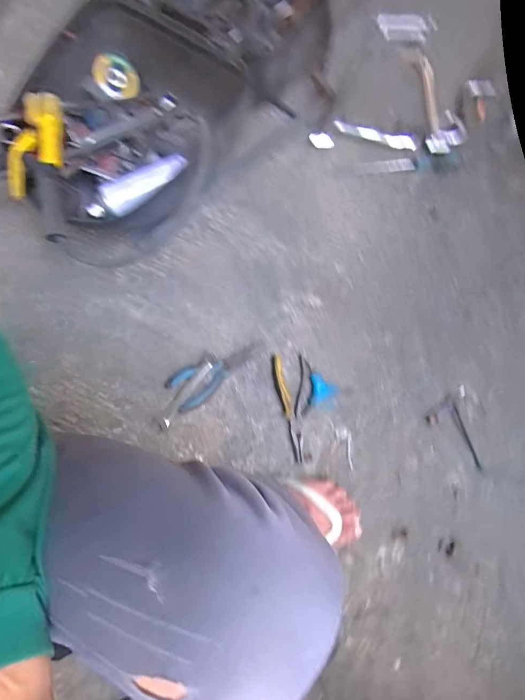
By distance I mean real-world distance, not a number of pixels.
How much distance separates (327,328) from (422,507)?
34.3cm

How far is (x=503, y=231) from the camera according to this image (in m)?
0.774

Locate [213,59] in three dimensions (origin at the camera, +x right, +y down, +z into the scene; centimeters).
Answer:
(-9.0, -52.8, 71.5)

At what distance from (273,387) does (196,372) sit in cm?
14.7

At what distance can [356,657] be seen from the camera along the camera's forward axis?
0.649 m

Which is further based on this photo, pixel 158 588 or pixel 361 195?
pixel 361 195

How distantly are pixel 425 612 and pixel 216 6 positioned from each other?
118.5 centimetres

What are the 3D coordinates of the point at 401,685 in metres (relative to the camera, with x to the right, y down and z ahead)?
(0.223, 0.538, 0.644)

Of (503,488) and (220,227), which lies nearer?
(503,488)

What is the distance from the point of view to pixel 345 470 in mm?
673

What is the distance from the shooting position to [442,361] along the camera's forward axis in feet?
2.425

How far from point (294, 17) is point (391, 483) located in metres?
0.904

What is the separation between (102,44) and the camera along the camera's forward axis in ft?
2.393

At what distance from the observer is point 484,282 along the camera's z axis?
76.6 cm

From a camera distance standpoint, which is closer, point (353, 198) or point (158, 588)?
point (158, 588)

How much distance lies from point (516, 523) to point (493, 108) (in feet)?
2.618

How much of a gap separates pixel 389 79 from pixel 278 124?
0.212 metres

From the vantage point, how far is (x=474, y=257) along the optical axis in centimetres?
77.1

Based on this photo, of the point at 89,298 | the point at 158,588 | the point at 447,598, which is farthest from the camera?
the point at 89,298

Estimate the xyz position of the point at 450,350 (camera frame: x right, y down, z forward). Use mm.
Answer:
(351, 1, 745)

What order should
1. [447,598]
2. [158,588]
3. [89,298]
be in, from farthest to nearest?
[89,298], [447,598], [158,588]

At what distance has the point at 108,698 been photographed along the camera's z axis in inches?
24.62

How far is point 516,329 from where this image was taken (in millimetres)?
750
